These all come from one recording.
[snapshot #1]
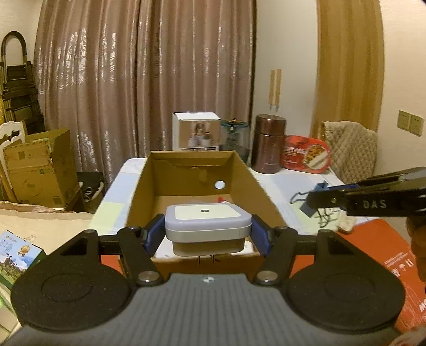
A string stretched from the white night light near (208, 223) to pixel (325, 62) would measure 34.6 inches.
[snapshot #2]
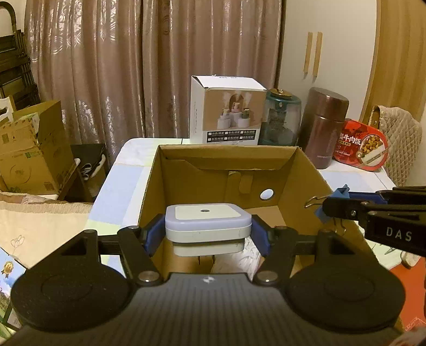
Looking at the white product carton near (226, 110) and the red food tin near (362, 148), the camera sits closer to the white product carton.
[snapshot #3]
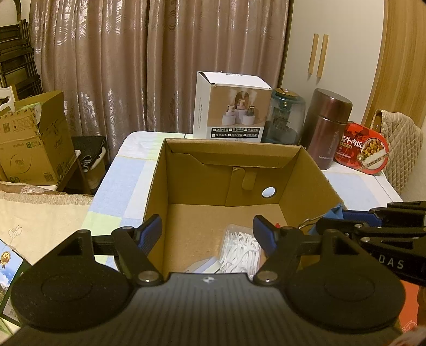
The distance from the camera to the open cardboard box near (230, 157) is 11.5 inches.
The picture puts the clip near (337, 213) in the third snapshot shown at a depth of 6.6 inches.
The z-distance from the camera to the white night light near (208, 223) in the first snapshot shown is 4.9 inches.
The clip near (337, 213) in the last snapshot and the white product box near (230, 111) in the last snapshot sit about 11.2 inches from each other.
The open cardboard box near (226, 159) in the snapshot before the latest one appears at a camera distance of 11.5 inches.
